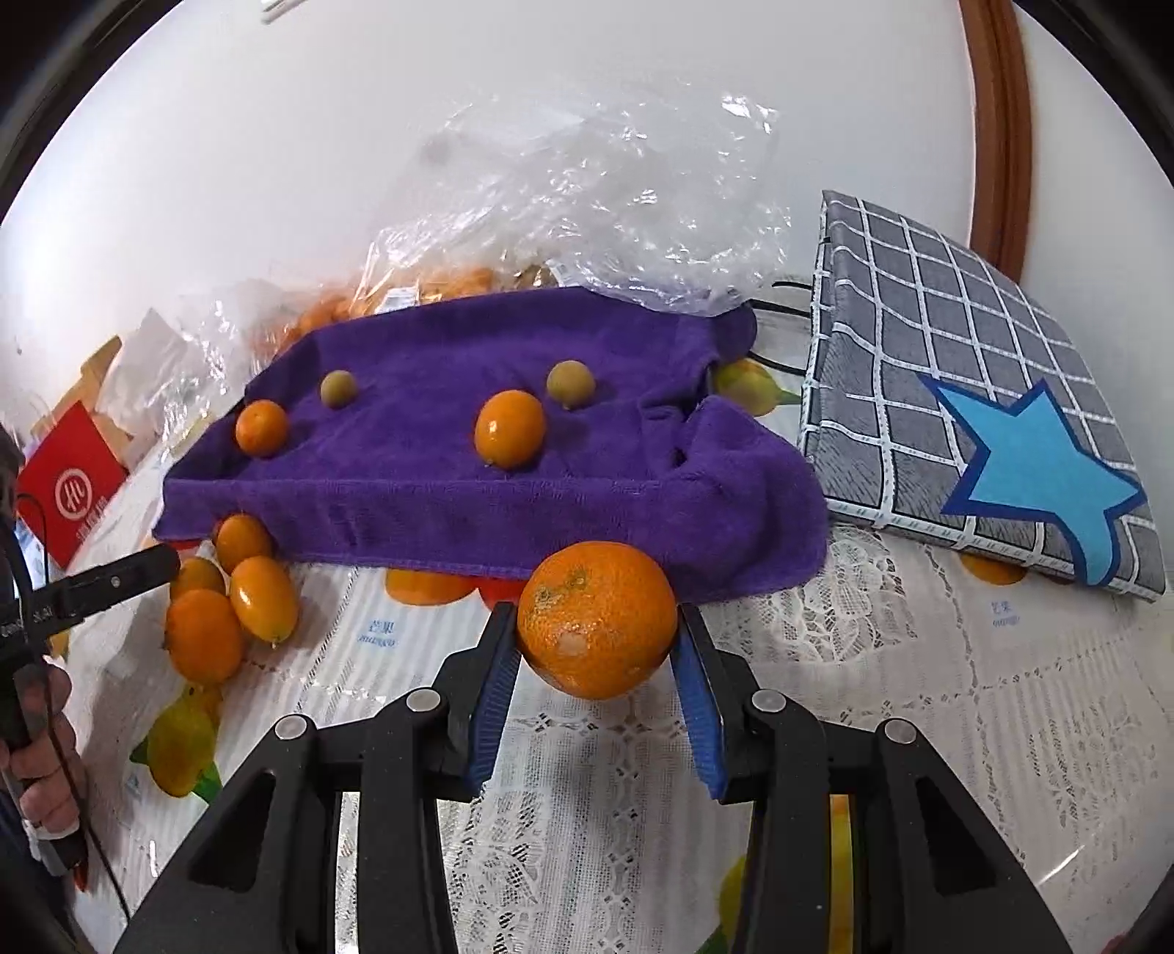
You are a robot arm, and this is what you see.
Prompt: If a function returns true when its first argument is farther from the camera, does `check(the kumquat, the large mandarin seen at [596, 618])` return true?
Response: yes

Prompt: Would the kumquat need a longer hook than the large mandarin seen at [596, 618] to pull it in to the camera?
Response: yes

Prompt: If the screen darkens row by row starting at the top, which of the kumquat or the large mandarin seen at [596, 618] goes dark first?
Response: the kumquat

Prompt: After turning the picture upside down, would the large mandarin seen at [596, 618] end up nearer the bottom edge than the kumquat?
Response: no

